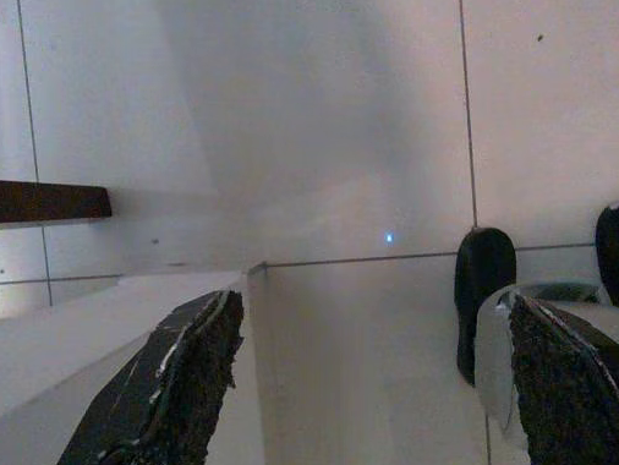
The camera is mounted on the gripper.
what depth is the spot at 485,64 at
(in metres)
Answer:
0.61 metres.
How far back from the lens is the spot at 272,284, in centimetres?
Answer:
The spot at 272,284 sits about 65 centimetres away.
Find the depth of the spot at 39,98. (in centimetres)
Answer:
That's 67 centimetres.
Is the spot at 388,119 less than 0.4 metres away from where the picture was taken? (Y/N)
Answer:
N
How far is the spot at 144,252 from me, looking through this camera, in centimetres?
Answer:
That's 67 centimetres.
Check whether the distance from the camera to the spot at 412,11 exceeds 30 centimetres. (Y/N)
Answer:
Y
